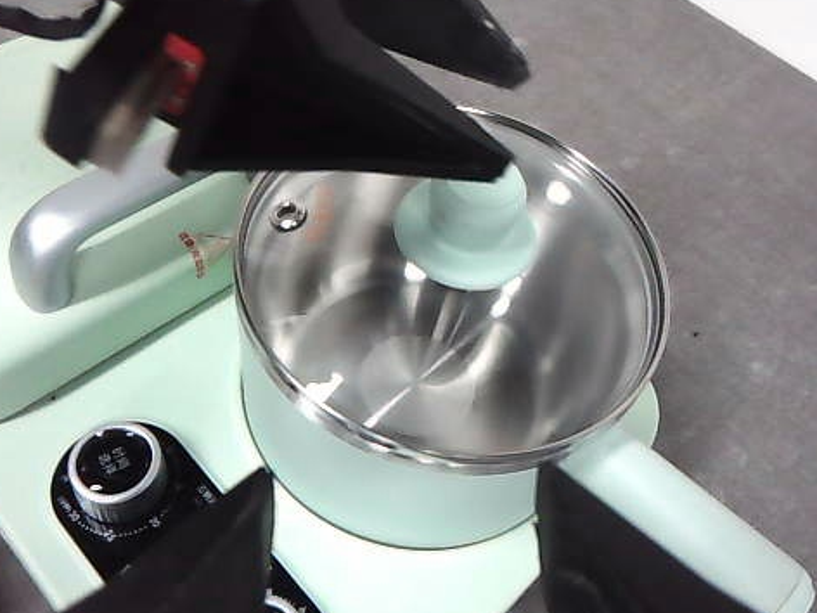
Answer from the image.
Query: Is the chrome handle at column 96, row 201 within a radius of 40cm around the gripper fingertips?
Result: Yep
